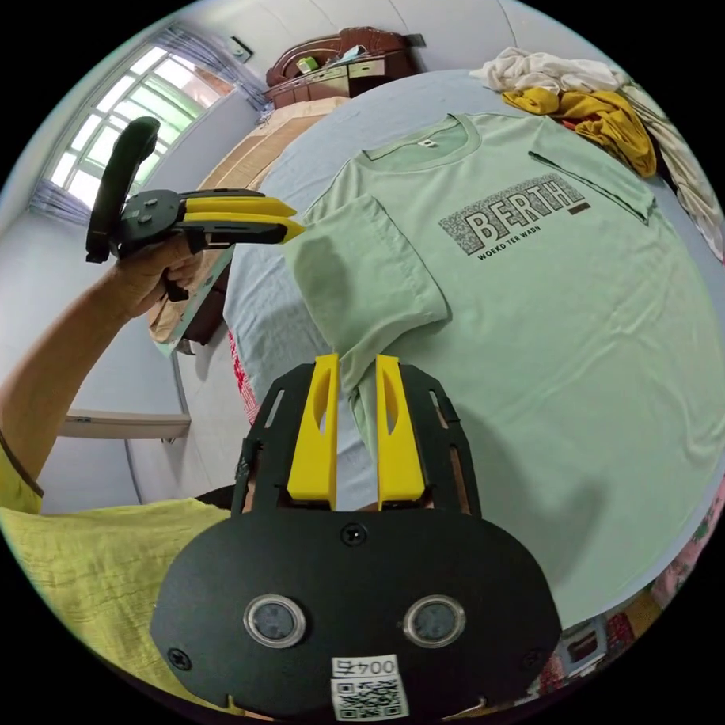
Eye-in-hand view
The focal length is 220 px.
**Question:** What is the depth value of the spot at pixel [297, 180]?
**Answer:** 40 centimetres.

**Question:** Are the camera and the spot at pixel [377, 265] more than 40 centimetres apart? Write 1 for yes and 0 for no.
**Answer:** 0

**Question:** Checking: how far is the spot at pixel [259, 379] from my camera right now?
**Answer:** 33 centimetres.

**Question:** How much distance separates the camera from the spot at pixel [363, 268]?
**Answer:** 28 centimetres.

